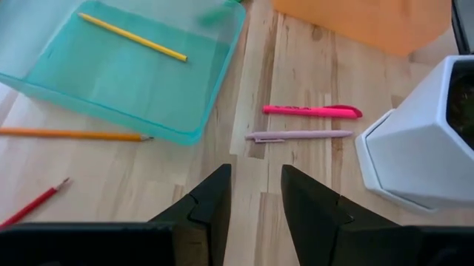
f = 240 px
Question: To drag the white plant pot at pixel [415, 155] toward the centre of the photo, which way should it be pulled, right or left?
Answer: Left.

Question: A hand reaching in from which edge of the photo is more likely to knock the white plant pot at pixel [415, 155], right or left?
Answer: Right.

